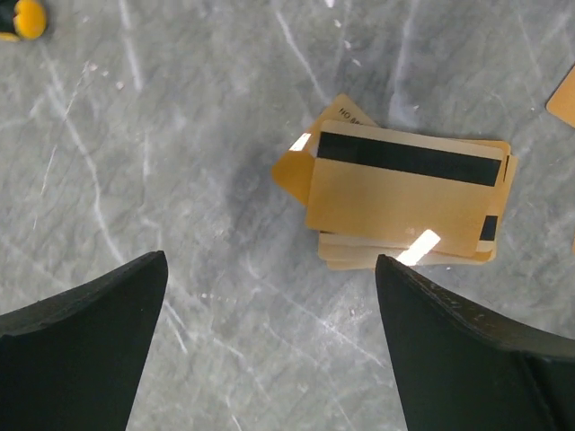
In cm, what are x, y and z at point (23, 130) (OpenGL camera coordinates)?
(-14.3, 4.6, -20.8)

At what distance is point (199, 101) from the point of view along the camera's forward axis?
0.195 m

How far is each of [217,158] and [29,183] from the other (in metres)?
0.110

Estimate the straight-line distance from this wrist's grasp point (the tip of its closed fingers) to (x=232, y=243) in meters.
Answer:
0.066

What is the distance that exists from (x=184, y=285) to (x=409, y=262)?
4.85 inches

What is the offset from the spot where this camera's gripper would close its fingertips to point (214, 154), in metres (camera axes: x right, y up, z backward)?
(-0.031, 0.050, -0.052)

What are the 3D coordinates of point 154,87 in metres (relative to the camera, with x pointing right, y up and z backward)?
(-0.068, 0.065, -0.196)

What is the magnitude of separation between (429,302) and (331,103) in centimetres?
12.1

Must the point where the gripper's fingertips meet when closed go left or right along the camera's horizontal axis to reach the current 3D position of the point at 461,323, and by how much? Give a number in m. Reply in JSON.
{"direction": "right", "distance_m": 0.044}

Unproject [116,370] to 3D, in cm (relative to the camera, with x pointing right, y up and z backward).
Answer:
(-4.8, -4.3, -10.7)

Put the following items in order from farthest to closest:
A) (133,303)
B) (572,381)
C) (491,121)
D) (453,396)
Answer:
1. (491,121)
2. (133,303)
3. (453,396)
4. (572,381)

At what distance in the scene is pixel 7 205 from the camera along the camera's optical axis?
219 mm

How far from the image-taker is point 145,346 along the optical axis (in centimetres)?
12.9

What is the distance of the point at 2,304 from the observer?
0.769 feet

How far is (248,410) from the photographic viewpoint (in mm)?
234

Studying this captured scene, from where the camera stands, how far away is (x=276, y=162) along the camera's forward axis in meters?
0.198

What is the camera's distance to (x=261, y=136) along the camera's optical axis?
19.6cm

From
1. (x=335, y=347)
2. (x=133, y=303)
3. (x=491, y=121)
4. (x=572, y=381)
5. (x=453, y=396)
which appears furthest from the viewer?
(x=335, y=347)

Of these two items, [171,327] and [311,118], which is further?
[171,327]

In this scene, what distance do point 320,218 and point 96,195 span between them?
0.123 meters

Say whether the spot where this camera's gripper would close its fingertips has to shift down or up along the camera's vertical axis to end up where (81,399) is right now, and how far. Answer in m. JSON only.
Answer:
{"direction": "down", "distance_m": 0.024}

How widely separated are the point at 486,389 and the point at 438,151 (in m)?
0.135

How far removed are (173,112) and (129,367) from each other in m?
0.129

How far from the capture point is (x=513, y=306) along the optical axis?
0.203 metres

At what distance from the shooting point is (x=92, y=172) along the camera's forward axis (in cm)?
21.0

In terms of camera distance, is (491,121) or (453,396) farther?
(491,121)

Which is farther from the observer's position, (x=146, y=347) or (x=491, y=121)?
(x=491, y=121)
